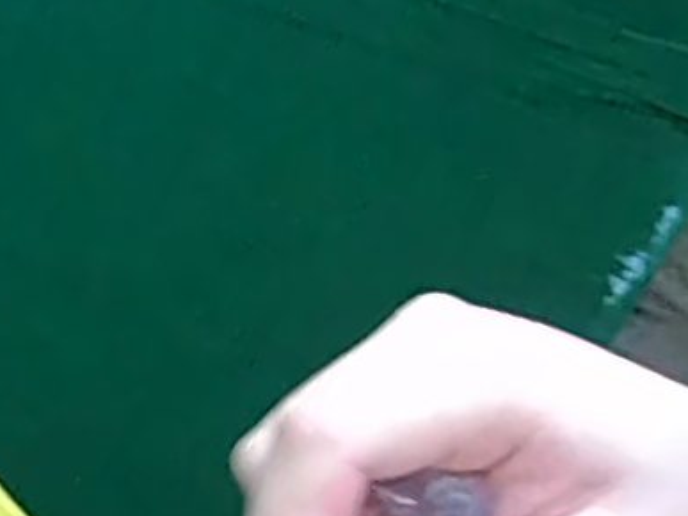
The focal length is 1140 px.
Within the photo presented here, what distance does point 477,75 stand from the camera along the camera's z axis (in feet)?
1.365

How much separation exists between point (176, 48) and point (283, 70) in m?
0.043

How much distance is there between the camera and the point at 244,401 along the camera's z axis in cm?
35.9

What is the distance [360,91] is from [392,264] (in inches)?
2.75

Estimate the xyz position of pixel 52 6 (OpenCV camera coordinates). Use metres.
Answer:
(-0.116, -0.101, 0.444)

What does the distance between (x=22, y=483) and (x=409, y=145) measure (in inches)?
7.09

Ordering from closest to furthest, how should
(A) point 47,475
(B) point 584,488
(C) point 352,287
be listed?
1. (B) point 584,488
2. (A) point 47,475
3. (C) point 352,287

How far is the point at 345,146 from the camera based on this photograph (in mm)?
416

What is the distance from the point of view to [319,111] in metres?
0.422

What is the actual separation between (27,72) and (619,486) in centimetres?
30.2

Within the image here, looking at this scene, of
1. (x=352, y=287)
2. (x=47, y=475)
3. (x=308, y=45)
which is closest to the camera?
(x=47, y=475)

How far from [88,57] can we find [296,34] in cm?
8.1

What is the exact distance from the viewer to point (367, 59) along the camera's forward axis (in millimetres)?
429

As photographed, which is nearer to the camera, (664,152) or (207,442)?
(207,442)

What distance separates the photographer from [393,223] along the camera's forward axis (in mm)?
402

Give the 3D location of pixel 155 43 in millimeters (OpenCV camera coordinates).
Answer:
(-73, -83, 438)

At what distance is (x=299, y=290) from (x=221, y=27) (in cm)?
11.8

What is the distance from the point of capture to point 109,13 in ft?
1.458

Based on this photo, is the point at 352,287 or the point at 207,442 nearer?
the point at 207,442

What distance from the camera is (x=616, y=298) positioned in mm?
373

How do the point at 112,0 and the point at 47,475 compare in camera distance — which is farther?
the point at 112,0

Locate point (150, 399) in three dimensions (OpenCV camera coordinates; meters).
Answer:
(-0.061, 0.044, 0.353)

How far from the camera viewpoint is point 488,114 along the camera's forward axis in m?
0.414
